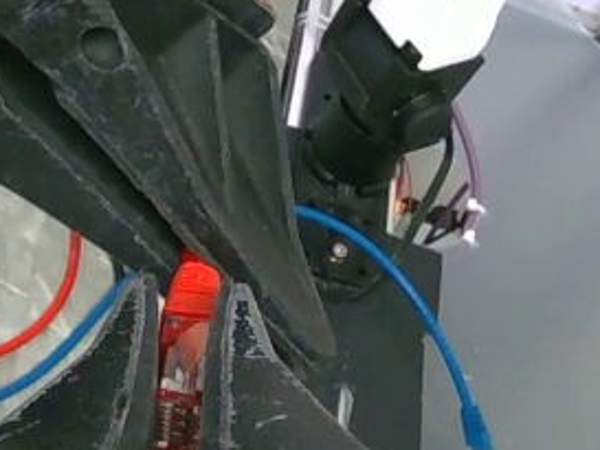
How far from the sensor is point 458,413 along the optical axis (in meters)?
0.544

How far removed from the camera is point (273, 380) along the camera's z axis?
0.099 metres

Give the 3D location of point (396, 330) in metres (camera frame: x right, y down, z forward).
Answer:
(0.061, 0.067, 0.558)

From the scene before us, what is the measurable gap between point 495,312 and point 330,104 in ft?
0.595

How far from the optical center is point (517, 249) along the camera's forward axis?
64.0 centimetres

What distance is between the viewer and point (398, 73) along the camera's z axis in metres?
0.488

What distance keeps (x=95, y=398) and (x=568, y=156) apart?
26.54 inches

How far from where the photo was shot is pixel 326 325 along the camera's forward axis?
0.183m

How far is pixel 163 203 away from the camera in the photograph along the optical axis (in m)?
0.162

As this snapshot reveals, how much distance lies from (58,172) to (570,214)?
578mm

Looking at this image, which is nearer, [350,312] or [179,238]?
[179,238]

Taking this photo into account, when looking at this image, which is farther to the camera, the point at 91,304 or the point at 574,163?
the point at 574,163

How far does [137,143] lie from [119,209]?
1.5cm

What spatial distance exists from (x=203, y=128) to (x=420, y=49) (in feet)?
1.054

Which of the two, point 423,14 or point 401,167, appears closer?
point 423,14

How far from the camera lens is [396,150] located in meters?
0.562

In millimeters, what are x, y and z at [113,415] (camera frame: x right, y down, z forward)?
(-19, 19, 87)

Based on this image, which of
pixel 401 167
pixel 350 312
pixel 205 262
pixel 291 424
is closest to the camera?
pixel 291 424

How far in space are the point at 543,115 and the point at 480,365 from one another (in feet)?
0.855

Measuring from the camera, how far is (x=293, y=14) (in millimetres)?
695

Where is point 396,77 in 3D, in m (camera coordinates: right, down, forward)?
(0.054, -0.083, 0.490)

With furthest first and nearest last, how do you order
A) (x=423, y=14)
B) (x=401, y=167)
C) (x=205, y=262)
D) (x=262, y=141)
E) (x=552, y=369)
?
(x=401, y=167) > (x=552, y=369) > (x=423, y=14) > (x=262, y=141) > (x=205, y=262)

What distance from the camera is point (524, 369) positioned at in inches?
22.92
